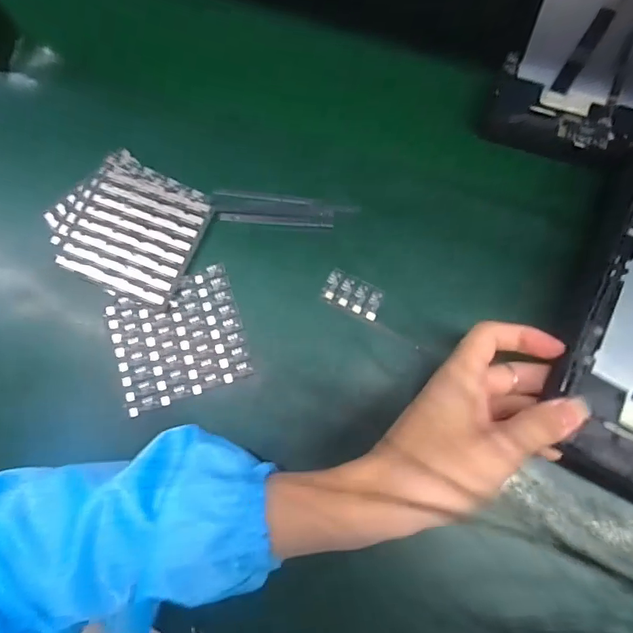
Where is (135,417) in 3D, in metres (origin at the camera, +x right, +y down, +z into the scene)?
(-0.137, 0.076, 0.344)

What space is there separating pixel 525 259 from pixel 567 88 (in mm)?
156

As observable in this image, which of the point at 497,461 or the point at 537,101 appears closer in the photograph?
the point at 497,461

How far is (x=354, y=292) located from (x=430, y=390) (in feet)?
0.39

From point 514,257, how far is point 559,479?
0.16m

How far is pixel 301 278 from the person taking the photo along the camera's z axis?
36.4cm

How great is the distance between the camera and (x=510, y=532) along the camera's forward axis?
1.026 ft

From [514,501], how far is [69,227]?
40.6 centimetres

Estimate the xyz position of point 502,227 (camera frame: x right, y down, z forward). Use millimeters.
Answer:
(149, -71, 364)

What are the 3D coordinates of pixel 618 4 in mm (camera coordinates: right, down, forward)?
(265, -273, 399)

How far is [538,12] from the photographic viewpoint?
404 millimetres

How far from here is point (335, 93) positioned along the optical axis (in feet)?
1.34

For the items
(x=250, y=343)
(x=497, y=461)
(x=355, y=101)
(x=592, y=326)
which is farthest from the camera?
(x=355, y=101)

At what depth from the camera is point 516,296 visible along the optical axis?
0.34 meters

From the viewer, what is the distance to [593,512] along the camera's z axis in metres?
0.31

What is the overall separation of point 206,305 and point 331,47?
10.14 inches

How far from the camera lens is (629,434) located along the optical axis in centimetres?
25.7

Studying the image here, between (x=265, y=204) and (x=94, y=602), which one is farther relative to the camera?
(x=265, y=204)

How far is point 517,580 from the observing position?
0.31m

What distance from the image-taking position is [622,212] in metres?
0.31

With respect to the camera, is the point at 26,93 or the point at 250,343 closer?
the point at 250,343

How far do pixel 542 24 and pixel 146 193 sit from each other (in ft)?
1.23

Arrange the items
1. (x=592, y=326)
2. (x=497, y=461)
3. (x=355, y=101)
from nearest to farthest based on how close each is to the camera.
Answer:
(x=497, y=461), (x=592, y=326), (x=355, y=101)
